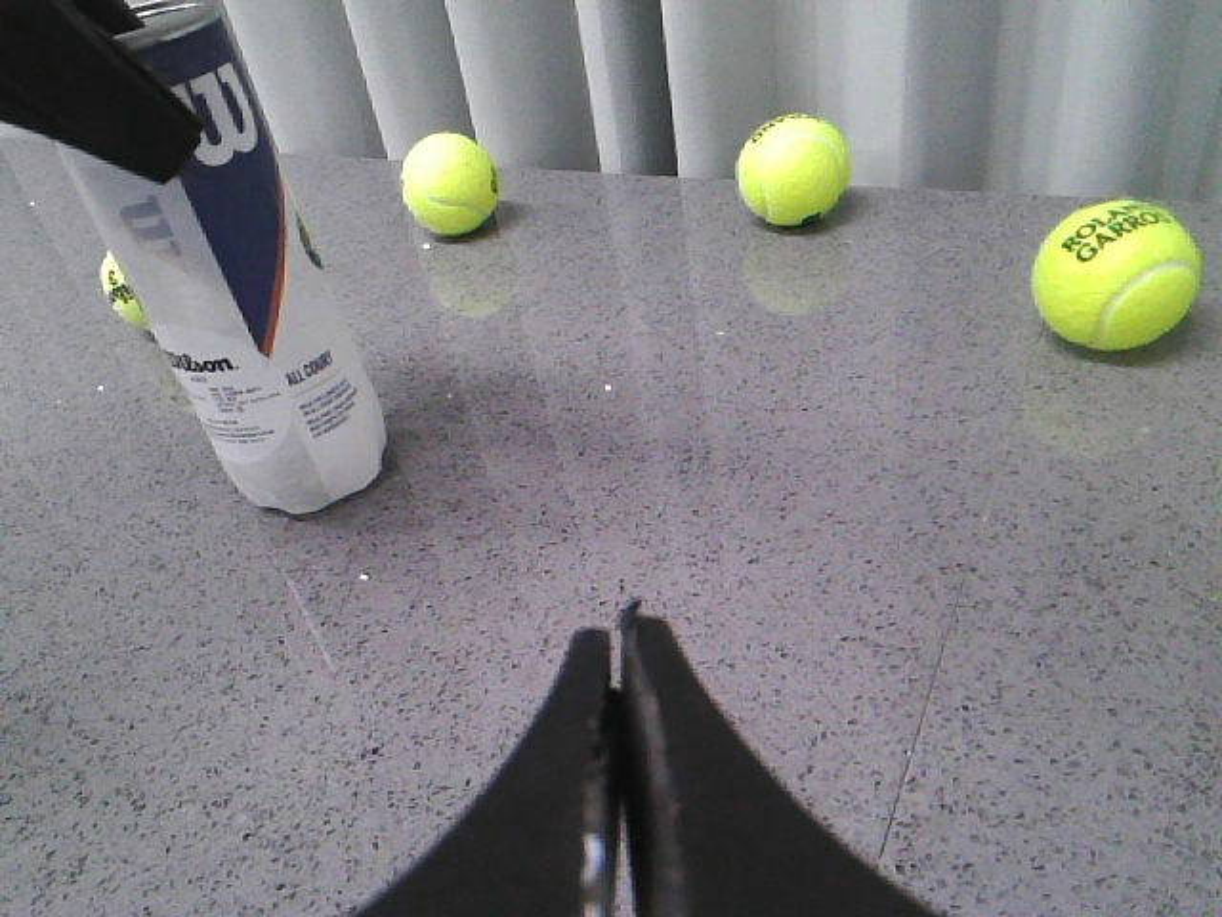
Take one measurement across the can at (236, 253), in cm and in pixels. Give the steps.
Actual span ~ 6.5 cm
Endpoints: (138, 293), (305, 226)
Span in pixels = sqrt((305 - 138)**2 + (293 - 226)**2) = 180 px
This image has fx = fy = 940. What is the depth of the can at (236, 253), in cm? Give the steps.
Distance from the camera = focal length * actual span / span in pixels = 940 * 6.5 / 180 = 33.9 cm
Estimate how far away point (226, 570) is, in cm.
41.2
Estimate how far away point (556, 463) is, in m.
0.440
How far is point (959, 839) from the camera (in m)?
0.273
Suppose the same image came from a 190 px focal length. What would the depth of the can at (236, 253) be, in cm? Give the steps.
Distance from the camera = focal length * actual span / span in pixels = 190 * 6.5 / 180 = 6.9 cm
